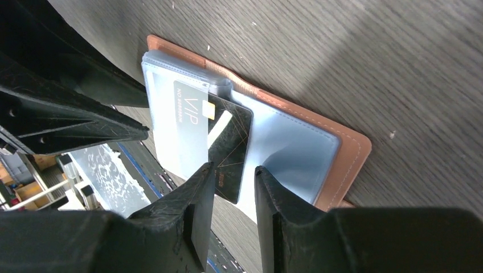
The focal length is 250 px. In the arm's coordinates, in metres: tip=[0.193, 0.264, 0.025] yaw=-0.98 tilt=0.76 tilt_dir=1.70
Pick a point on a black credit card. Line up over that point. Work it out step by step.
Black credit card: at (228, 142)
Going straight down, the gripper lands at: (239, 165)
Gap right in the picture ≈ -0.009 m
Gap up in the picture ≈ 0.014 m
Picture right, in the arm's axes = (cos(yaw), sin(yaw)) = (cos(-0.98), sin(-0.98)) = (0.557, -0.830)
Picture up, in the arm's axes = (-sin(yaw), cos(yaw)) = (0.830, 0.557)
Move = gap right × picture right + gap up × picture up = -0.009 × (0.557, -0.830) + 0.014 × (0.830, 0.557) = (0.007, 0.015) m
Goal = tip + move = (0.193, 0.264) + (0.007, 0.015) = (0.200, 0.279) m
Distance to move = √(0.007² + 0.015²) = 0.017 m
Lined up to begin with (within 0.02 m)? 0.017 < 0.02, so yes
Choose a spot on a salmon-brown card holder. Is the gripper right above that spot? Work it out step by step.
Salmon-brown card holder: at (347, 153)
Going straight down, the gripper lands at: (239, 165)
Gap right in the picture ≈ 0.057 m
Gap up in the picture ≈ 0.031 m
Picture right, in the arm's axes = (cos(yaw), sin(yaw)) = (cos(-0.98), sin(-0.98)) = (0.557, -0.830)
Picture up, in the arm's axes = (-sin(yaw), cos(yaw)) = (0.830, 0.557)
Move = gap right × picture right + gap up × picture up = 0.057 × (0.557, -0.830) + 0.031 × (0.830, 0.557) = (0.057, -0.030) m
Goal = tip + move = (0.193, 0.264) + (0.057, -0.030) = (0.250, 0.234) m
Distance to move = √(0.057² + (-0.030)²) = 0.064 m
Lined up (within 0.02 m)? 0.064 ≥ 0.02, so no
